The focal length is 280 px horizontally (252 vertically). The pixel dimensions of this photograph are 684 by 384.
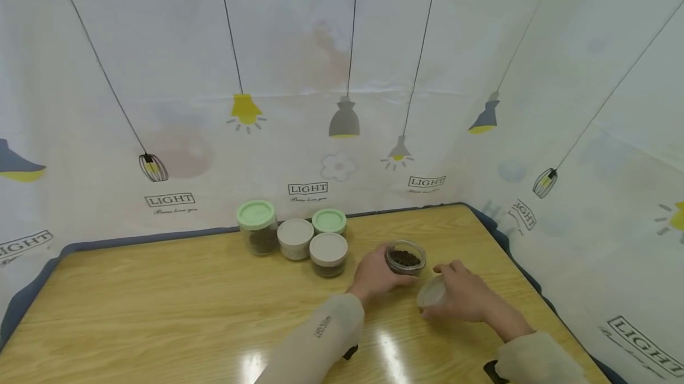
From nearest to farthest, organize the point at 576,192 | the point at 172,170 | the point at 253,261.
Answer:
the point at 576,192 → the point at 172,170 → the point at 253,261

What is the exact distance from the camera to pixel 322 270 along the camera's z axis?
0.60 m

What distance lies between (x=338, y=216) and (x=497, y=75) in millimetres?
438

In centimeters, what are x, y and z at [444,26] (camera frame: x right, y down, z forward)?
(16.7, -29.9, 45.6)

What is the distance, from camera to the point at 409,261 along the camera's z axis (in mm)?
588

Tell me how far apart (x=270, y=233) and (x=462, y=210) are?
1.651ft

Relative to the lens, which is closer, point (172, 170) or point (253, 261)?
point (172, 170)

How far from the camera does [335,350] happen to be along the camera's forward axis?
0.38 m

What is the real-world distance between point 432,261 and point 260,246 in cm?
38.5

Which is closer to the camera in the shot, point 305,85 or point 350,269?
point 305,85

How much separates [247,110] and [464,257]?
572mm

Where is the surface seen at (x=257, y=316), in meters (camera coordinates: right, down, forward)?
(-0.161, 0.263, 0.530)

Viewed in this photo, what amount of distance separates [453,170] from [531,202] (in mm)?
171

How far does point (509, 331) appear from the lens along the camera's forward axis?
1.214 feet

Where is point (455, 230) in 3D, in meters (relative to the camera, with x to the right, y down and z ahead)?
(0.280, 0.106, 0.700)

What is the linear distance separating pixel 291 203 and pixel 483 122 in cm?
45.9

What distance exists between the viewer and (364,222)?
73.1 centimetres

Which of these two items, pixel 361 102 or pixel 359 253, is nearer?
pixel 361 102

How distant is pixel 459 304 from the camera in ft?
1.40

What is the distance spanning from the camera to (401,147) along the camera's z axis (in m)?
0.62

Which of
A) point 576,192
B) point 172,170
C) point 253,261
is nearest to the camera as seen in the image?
point 576,192

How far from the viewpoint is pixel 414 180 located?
68.6 centimetres

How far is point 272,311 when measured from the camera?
0.54 metres
